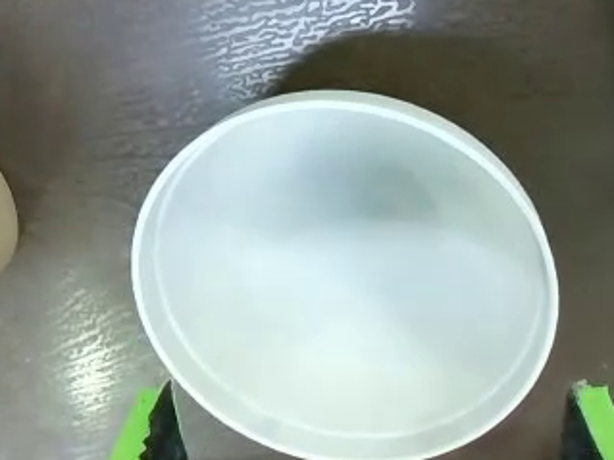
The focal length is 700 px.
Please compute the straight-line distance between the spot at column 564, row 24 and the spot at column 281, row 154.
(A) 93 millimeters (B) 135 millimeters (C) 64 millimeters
A
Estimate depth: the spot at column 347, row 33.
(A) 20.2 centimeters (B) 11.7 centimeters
A
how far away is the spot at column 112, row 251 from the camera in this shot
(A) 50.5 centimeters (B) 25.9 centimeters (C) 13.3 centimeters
B
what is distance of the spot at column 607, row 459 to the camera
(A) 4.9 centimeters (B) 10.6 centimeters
B
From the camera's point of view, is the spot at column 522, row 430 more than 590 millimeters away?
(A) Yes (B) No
B
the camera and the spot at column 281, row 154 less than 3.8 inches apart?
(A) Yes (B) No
B
